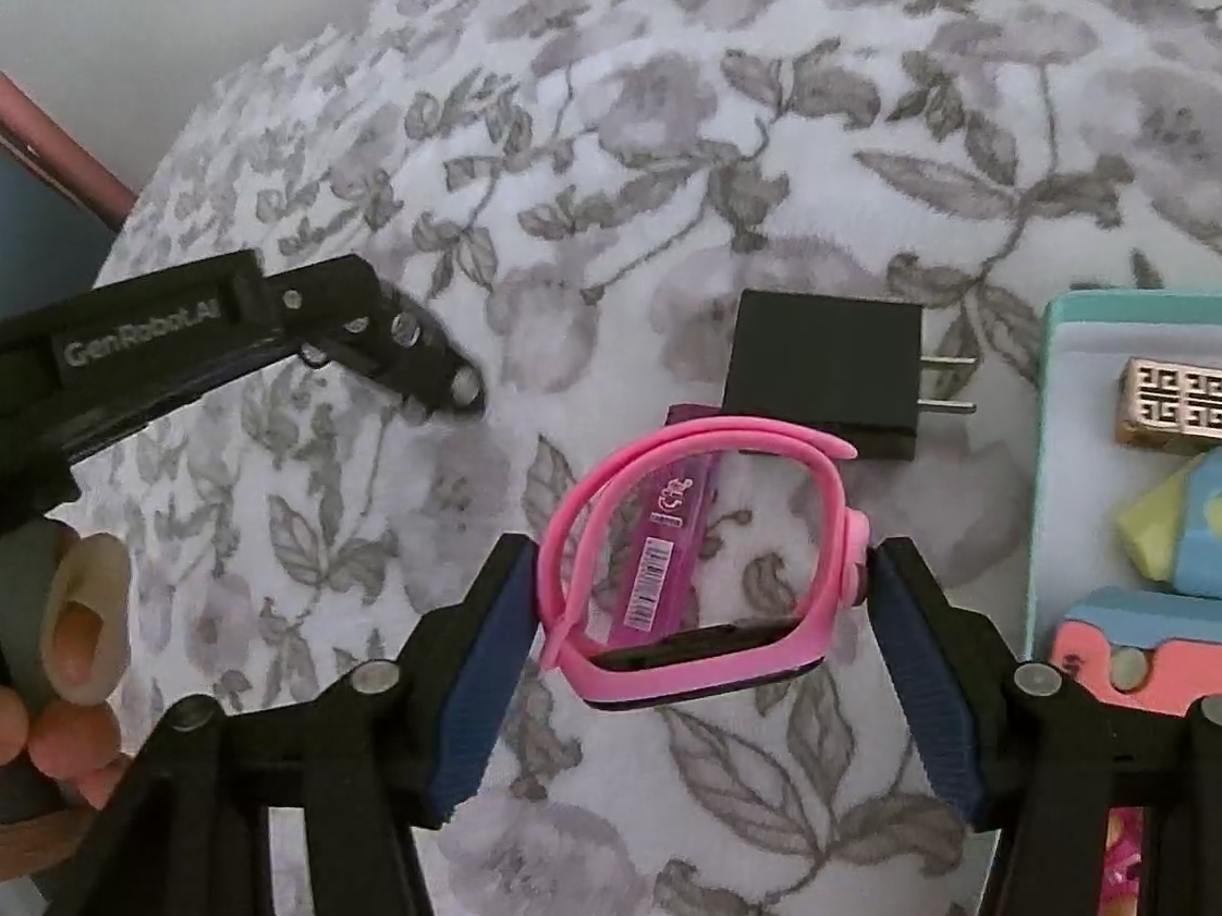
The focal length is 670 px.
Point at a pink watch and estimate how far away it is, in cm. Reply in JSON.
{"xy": [719, 657], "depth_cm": 10.6}
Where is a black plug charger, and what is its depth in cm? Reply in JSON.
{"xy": [840, 366], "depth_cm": 17.1}
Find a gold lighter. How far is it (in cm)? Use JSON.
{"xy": [1173, 406], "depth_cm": 14.1}
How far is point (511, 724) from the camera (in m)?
0.187
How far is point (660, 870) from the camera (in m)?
0.153
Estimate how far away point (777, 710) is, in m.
0.165
